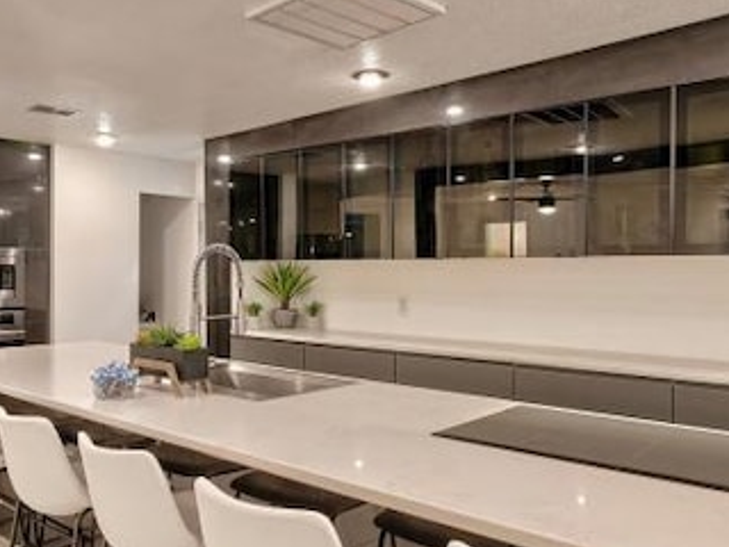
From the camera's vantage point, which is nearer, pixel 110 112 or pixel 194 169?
pixel 110 112

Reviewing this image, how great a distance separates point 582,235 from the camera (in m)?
3.65

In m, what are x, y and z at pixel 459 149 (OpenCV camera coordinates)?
(0.52, -0.70, 4.15)

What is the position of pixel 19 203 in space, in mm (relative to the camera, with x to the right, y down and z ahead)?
(-2599, -521, 5254)

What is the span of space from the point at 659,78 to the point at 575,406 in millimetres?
1533

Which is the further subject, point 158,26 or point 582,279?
point 582,279

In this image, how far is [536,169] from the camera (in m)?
3.83

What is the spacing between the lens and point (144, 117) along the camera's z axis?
4671 mm

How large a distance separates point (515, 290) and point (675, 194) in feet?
4.10

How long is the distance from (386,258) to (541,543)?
339 centimetres

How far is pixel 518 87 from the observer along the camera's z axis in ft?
12.5

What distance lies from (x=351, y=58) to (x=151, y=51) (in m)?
0.95

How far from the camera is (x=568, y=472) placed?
163 centimetres

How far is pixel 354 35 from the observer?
3108mm

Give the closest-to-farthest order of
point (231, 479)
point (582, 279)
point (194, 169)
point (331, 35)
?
1. point (231, 479)
2. point (331, 35)
3. point (582, 279)
4. point (194, 169)

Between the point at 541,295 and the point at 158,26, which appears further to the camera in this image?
the point at 541,295

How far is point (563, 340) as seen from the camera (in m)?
4.20

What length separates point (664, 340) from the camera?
3.84 m

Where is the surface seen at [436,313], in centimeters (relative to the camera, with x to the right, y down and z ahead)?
(45, 26, 477)

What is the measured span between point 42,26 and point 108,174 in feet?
9.91

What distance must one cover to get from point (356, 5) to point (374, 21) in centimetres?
21

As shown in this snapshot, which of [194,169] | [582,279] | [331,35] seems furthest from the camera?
[194,169]

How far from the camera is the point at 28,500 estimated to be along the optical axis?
221 cm
